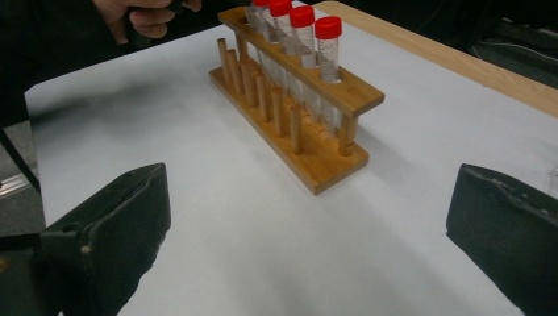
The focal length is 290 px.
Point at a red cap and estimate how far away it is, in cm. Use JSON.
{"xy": [328, 24], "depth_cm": 21.3}
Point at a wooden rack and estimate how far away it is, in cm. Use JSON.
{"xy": [323, 157], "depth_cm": 28.1}
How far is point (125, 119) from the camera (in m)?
0.360
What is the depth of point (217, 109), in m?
0.364
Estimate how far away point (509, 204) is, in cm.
6.6
